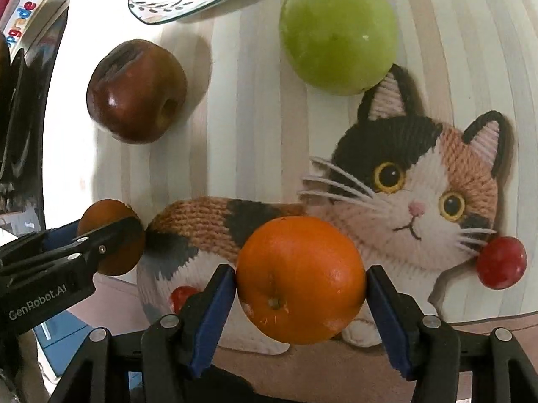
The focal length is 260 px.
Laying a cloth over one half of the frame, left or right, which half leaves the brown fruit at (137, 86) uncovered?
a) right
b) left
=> a
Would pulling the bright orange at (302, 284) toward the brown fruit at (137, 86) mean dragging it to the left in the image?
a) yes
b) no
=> a
